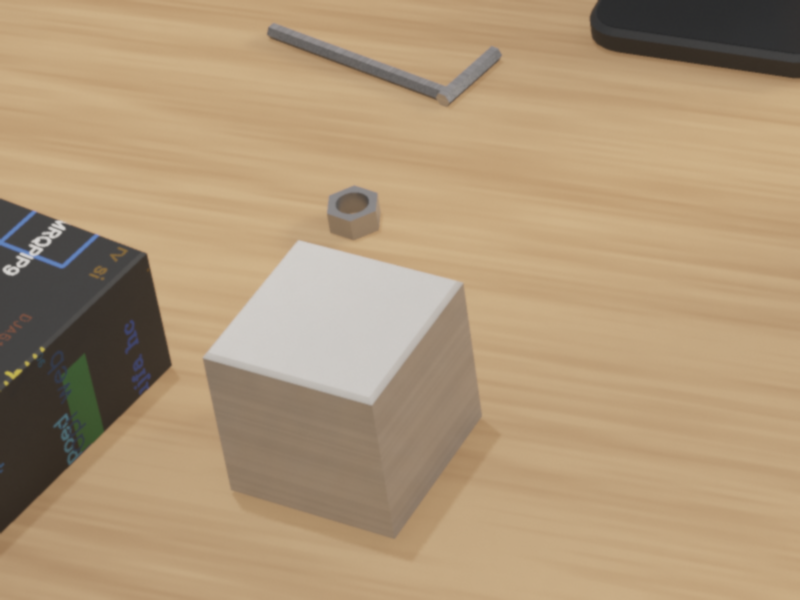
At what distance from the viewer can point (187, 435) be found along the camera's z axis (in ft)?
2.521

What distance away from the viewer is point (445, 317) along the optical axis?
2.387 ft

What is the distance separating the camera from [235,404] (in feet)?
2.389

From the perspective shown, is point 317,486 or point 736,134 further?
point 736,134

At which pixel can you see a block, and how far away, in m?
[344, 387], 0.708 m

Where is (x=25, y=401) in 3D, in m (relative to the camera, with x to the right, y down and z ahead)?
(-0.088, 0.024, 0.741)

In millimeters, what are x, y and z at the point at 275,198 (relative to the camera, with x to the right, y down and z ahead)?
(-33, -27, 835)

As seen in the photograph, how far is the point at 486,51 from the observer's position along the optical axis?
86.6 centimetres

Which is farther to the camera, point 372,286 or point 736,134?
point 736,134

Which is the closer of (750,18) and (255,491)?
(255,491)

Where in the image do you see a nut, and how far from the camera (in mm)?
(350,205), 824 mm

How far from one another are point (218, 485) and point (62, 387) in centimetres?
4.4

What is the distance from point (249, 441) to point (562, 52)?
18.6 centimetres

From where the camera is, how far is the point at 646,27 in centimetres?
85.8

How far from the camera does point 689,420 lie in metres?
0.751

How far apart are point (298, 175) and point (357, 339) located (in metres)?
0.130

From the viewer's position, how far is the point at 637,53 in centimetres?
86.1

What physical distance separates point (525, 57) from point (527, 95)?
0.057 feet

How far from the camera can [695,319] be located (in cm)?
77.8
